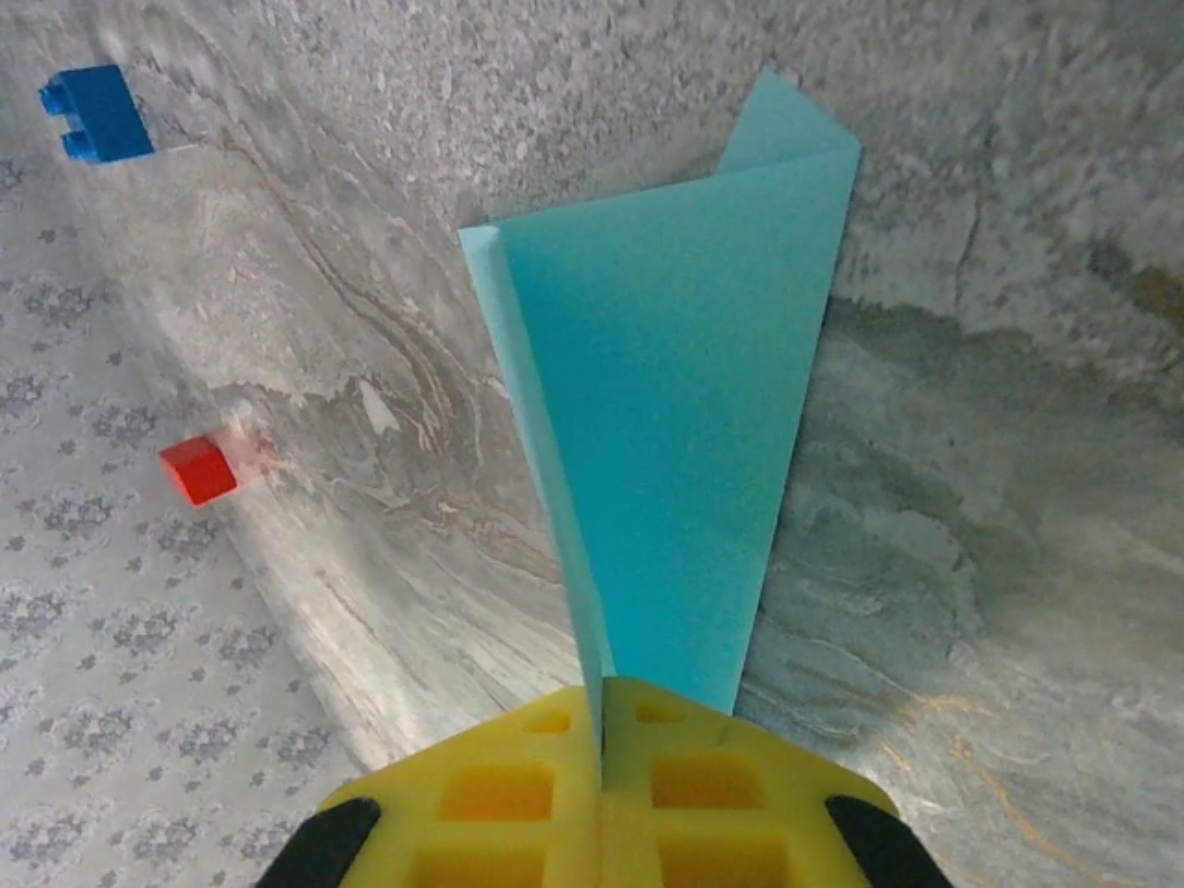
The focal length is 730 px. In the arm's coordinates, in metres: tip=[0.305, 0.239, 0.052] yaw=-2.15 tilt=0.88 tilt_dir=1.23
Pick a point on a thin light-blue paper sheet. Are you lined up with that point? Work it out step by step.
Thin light-blue paper sheet: at (655, 315)
Spot straight below the gripper: (781, 580)
Offset right in the picture ≈ -0.021 m
Offset up in the picture ≈ 0.040 m
Picture right, in the arm's axes = (cos(yaw), sin(yaw)) = (cos(-2.15), sin(-2.15)) = (-0.547, -0.837)
Picture up, in the arm's axes = (-sin(yaw), cos(yaw)) = (0.837, -0.547)
Move = offset right × picture right + offset up × picture up = -0.021 × (-0.547, -0.837) + 0.040 × (0.837, -0.547) = (0.045, -0.004) m
Goal = tip + move = (0.305, 0.239) + (0.045, -0.004) = (0.350, 0.235) m
Length of the move = √(0.045² + (-0.004)²) = 0.045 m
Lined up (within 0.02 m)? 0.045 ≥ 0.02, so no
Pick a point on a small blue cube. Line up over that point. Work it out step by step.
Small blue cube: at (93, 97)
Spot straight below the gripper: (781, 580)
Offset right in the picture ≈ -0.297 m
Offset up in the picture ≈ 0.038 m
Picture right, in the arm's axes = (cos(yaw), sin(yaw)) = (cos(-2.15), sin(-2.15)) = (-0.547, -0.837)
Picture up, in the arm's axes = (-sin(yaw), cos(yaw)) = (0.837, -0.547)
Move = offset right × picture right + offset up × picture up = -0.297 × (-0.547, -0.837) + 0.038 × (0.837, -0.547) = (0.194, 0.228) m
Goal = tip + move = (0.305, 0.239) + (0.194, 0.228) = (0.499, 0.467) m
Length of the move = √(0.194² + 0.228²) = 0.299 m
Lined up already (within 0.02 m)? 0.299 ≥ 0.02, so no
